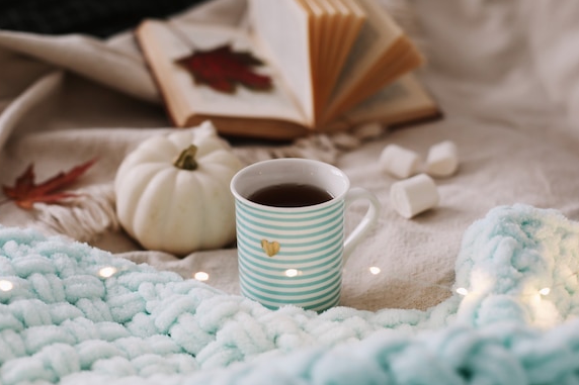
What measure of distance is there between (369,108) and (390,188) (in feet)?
0.79

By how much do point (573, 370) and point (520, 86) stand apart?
0.82 meters

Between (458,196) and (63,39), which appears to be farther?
(63,39)

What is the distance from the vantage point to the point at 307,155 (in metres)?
1.05

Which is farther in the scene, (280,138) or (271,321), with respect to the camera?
(280,138)

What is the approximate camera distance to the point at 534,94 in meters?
1.18

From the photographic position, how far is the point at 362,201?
3.08ft

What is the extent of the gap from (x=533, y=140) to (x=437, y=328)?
56cm

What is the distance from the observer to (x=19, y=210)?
91cm

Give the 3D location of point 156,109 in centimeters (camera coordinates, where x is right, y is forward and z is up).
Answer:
(-25, 126, 16)

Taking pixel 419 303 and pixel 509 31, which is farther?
pixel 509 31

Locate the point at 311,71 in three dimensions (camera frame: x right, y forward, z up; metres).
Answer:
(0.03, 1.04, 0.19)

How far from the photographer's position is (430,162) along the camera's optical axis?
3.34 ft

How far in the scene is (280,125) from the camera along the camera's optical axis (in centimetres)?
109

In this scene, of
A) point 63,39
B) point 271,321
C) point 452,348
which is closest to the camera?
point 452,348

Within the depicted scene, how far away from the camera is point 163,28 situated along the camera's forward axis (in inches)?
52.6

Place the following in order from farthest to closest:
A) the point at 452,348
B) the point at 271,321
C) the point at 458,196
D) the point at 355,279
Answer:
the point at 458,196 > the point at 355,279 > the point at 271,321 > the point at 452,348

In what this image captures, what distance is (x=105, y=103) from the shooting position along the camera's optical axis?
1.25m

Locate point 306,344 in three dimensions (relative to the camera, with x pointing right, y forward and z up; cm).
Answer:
(2, 60, -14)

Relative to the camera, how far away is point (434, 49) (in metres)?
1.34

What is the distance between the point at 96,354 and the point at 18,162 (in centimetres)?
55

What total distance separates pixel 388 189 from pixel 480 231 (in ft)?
0.98

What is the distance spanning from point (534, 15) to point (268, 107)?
50 centimetres
